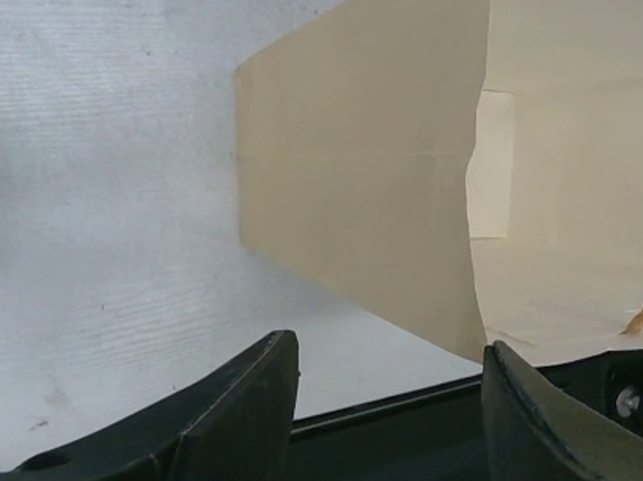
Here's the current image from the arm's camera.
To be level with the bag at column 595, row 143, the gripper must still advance 23.2 cm.
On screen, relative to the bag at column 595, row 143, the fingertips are lower.
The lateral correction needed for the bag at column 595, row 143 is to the right.
